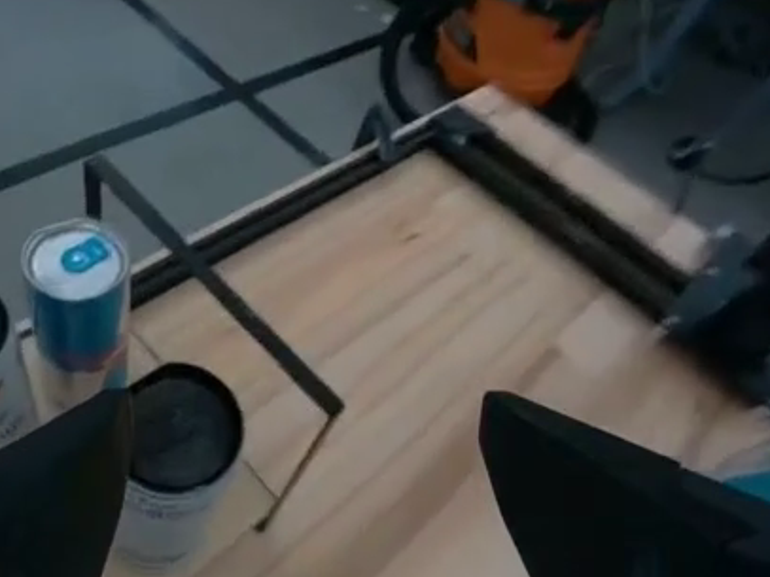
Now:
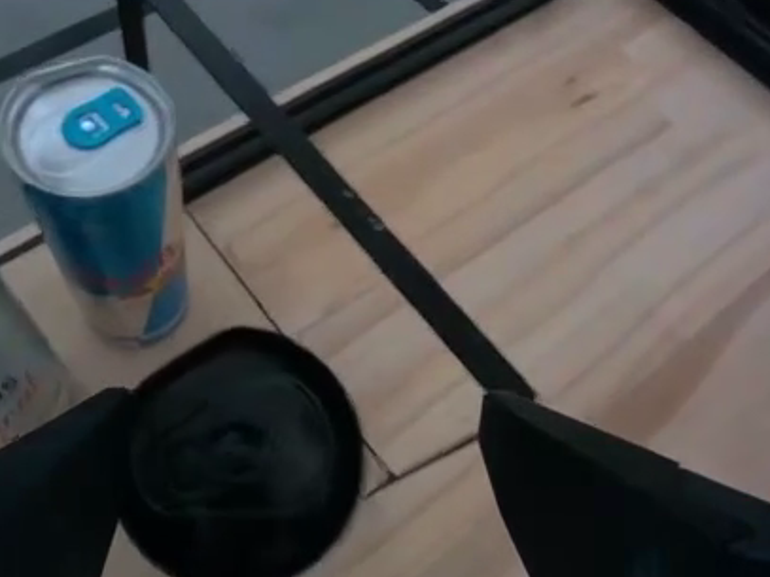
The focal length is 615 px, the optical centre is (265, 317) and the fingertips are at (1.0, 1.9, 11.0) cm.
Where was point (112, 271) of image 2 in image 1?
[81, 352]
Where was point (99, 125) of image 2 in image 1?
[83, 258]
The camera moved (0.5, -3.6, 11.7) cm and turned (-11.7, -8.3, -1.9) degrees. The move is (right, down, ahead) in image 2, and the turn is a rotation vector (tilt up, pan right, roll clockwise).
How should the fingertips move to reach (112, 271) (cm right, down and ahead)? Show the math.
In image 1: (81, 352)
Lens distortion: small
Without the rotation = (81, 352) rotated by (11.7, 8.3, 1.9) degrees = (175, 222)
Disparity in x = 175 - 112 = 63 px
Pixels from centre = 175 - 265 = -90 px
Depth = (focal length × move right - pixels from centre × move ahead) / disparity = (615 × 0.5 - (-90) × 11.7) / 63 = (307.5 - (-1053)) / 63 = 1360.5 / 63 = 21.6 cm
Right of the camera = (x - centre x) × depth / focal length = (112 - 265) × 21.6 / 615 = -5.4 cm
Down from the camera = (y - centre y) × depth / focal length = (271 - 317) × 21.6 / 615 = -1.6 cm
Offset = (right, down, depth) - fingertips = (-5.4, -1.6, 21.6) - (1.0, 1.9, 11.0) = (-6.4, -3.5, 10.6) cm
If I closed now, would that point be between the fingertips? no
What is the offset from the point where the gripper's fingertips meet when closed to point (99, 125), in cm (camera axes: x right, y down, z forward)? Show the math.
In image 1: (83, 258)
Lens distortion: small
Without the rotation = (83, 258) rotated by (11.7, 8.3, 1.9) degrees = (175, 126)
Disparity in x = 175 - 99 = 76 px
Pixels from centre = 175 - 265 = -90 px
Depth = (focal length × move right - pixels from centre × move ahead) / disparity = (615 × 0.5 - (-90) × 11.7) / 76 = (307.5 - (-1053)) / 76 = 1360.5 / 76 = 17.9 cm
Right of the camera = (x - centre x) × depth / focal length = (99 - 265) × 17.9 / 615 = -4.8 cm
Down from the camera = (y - centre y) × depth / focal length = (125 - 317) × 17.9 / 615 = -5.6 cm
Offset = (right, down, depth) - fingertips = (-4.8, -5.6, 17.9) - (1.0, 1.9, 11.0) = (-5.8, -7.5, 6.9) cm
If I closed now, would that point be between the fingertips? no
